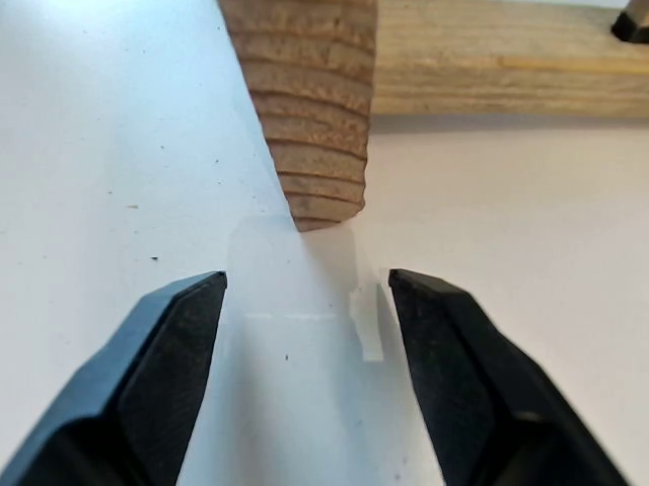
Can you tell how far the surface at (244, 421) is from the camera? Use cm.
~10 centimeters

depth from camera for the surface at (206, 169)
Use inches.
~5 inches

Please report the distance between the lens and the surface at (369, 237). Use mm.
~121 millimeters

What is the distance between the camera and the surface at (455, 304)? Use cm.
~7 centimeters

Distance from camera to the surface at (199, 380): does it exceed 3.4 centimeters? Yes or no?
Yes

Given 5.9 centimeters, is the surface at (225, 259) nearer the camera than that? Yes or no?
No

